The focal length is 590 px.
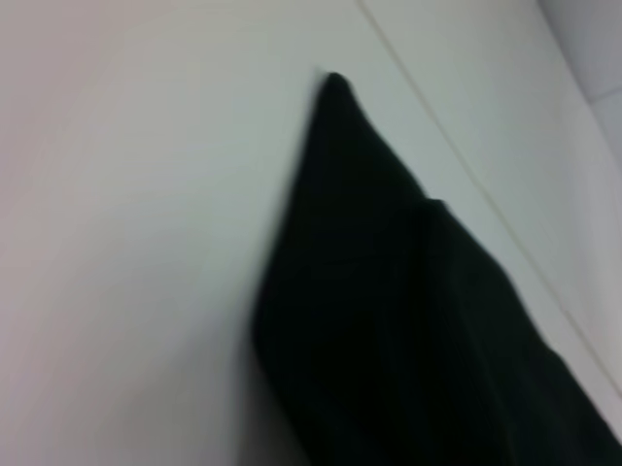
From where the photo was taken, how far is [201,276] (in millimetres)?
174

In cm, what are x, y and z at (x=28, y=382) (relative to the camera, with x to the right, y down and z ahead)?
(-5.8, 3.1, 12.6)

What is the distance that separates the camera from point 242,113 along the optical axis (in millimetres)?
216

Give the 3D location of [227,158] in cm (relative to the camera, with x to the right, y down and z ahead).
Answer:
(-2.6, -2.7, 20.1)

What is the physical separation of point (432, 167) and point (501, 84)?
0.230m

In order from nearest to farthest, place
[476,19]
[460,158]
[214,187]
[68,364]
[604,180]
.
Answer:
[68,364] → [214,187] → [460,158] → [476,19] → [604,180]

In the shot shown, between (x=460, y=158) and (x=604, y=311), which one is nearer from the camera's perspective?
(x=460, y=158)

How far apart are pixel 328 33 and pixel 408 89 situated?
0.082 meters

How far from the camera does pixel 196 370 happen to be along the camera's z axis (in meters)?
0.162

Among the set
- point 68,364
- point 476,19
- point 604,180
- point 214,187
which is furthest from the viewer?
point 604,180

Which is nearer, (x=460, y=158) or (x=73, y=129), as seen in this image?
(x=73, y=129)

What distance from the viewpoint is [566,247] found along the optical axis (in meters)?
0.553

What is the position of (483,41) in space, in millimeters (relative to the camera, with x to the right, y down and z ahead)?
(161, -176, 536)

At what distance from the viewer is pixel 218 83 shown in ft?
0.690

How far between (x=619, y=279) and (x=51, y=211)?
2.375 ft

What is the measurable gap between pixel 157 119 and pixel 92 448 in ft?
0.314

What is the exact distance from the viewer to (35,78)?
0.151m

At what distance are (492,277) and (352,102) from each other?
14.3 centimetres

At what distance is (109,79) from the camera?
170 mm

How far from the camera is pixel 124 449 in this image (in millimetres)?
138

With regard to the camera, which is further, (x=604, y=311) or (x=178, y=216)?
(x=604, y=311)

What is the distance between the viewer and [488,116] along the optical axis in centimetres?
47.8

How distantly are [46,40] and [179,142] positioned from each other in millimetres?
46
